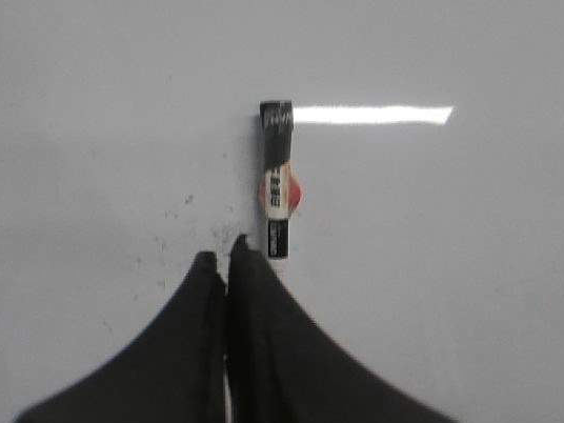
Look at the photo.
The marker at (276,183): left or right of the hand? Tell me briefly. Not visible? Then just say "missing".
Right, judging by the image.
